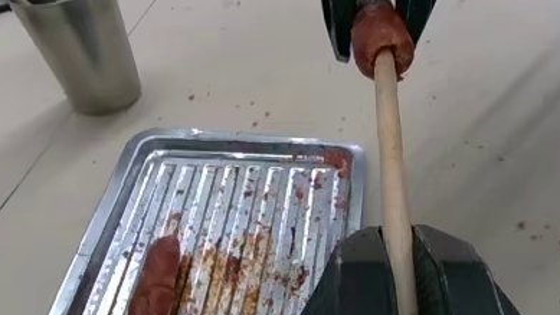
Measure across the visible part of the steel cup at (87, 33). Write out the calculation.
True size ≈ 5.2 cm
Edge pixels: (38, 47), (122, 24)
Apparent size = sqrt((122 - 38)^2 + (47 - 24)^2) = 87 px
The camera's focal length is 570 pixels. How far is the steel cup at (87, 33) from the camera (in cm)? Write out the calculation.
Distance from the camera = focal length * true size / apparent size = 570 * 5.2 / 87 = 34.1 cm
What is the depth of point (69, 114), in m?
0.384
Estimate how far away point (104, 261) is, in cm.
28.7
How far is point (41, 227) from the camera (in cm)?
31.1
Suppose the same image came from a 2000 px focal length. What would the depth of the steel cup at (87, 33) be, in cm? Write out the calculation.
Distance from the camera = focal length * true size / apparent size = 2000 * 5.2 / 87 = 119.5 cm
